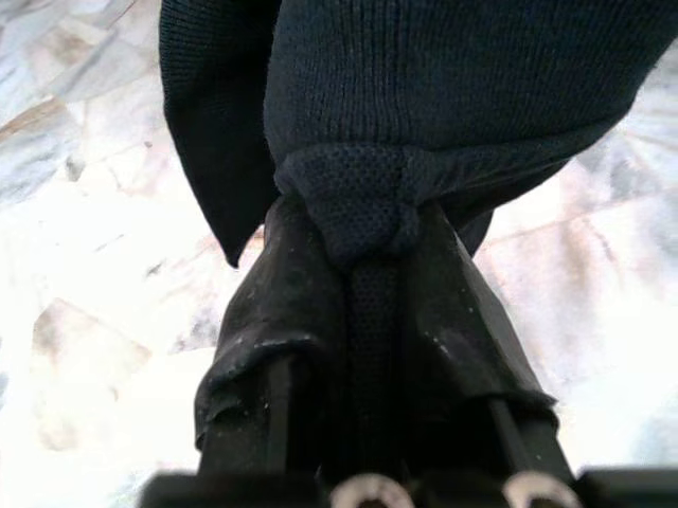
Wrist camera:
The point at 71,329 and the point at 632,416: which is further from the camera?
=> The point at 71,329.
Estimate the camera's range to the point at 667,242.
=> ~71.9 cm.
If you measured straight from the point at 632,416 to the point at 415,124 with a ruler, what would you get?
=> ~73.5 cm.
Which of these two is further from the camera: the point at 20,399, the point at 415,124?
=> The point at 20,399.
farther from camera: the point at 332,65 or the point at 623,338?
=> The point at 623,338.
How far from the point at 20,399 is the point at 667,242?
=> ~125.5 cm.
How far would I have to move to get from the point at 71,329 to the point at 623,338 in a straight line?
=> ~105.6 cm.
